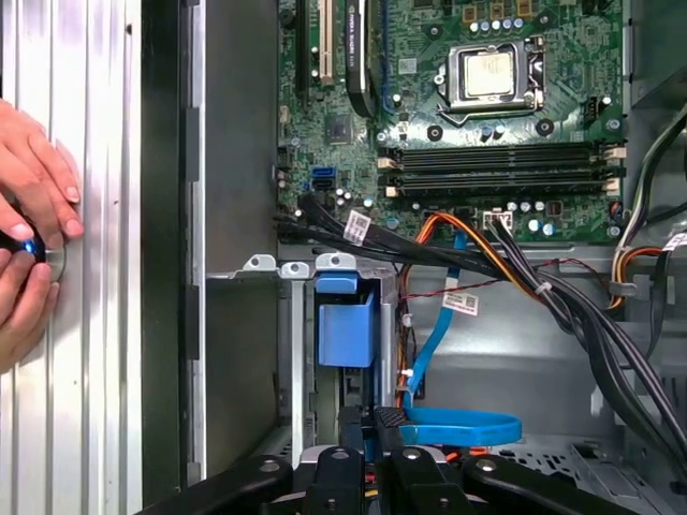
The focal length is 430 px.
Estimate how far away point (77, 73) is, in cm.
39.9
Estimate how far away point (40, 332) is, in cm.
39.3
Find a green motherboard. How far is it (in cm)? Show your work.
Pixel: (495, 117)
Opposite edges: (279, 115), (623, 122)
Span in pixels = sqrt((623 - 279)^2 + (122 - 115)^2) = 344 px
Real span: about 24.6 cm
Distance = focal length * real span / span in pixels = 430 * 24.6 / 344 = 30.8 cm
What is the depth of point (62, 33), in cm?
40.3
